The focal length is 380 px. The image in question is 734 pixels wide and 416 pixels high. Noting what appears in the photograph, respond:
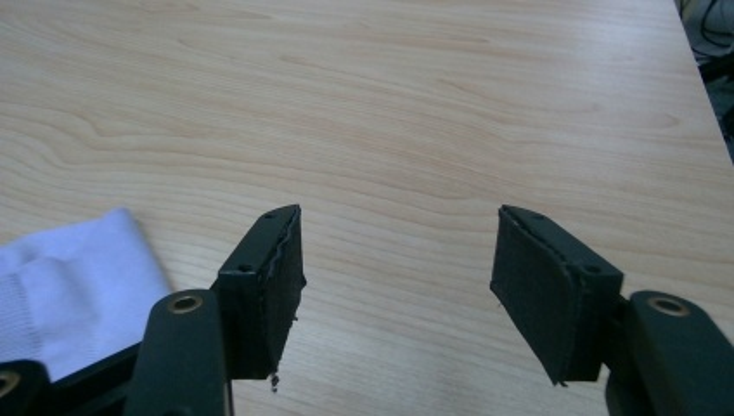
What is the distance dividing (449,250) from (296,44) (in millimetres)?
203

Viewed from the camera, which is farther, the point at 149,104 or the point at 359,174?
the point at 149,104

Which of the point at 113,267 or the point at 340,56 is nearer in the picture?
the point at 113,267

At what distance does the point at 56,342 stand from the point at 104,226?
0.051 meters

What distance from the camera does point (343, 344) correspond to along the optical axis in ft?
0.477

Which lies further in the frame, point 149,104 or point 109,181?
point 149,104

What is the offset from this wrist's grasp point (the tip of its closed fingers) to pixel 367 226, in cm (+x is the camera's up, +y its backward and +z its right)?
(-0.2, -6.6, -0.8)

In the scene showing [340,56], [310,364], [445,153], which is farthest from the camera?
[340,56]

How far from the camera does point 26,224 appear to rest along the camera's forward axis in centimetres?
18.8

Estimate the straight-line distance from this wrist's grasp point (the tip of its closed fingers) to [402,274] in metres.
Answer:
0.055

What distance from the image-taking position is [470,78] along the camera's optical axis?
0.246 m

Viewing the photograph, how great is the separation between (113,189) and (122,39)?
0.170 m

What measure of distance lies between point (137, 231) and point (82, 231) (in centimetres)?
3.4

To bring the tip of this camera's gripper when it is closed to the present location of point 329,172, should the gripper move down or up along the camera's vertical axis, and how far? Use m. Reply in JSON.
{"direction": "up", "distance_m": 0.025}

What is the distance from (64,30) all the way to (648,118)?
0.436 metres

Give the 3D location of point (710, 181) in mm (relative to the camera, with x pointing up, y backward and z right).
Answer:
(13, -187, 172)

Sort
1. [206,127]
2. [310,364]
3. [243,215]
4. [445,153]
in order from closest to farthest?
1. [310,364]
2. [243,215]
3. [445,153]
4. [206,127]

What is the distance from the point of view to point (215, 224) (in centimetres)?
18.3

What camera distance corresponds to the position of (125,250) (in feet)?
0.533

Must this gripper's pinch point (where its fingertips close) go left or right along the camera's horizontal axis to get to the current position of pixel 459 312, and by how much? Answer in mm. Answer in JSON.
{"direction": "right", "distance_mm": 29}

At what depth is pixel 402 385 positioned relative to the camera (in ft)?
0.444

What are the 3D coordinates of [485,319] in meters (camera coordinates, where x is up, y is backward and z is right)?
(-0.044, -0.149, 0.047)

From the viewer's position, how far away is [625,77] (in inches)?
9.49

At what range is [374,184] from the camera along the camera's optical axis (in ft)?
0.638

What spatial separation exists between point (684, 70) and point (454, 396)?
0.259m

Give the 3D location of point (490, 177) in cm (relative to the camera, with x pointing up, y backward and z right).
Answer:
(1.5, -19.4, 6.4)

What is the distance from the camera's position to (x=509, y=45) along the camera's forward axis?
10.61 inches
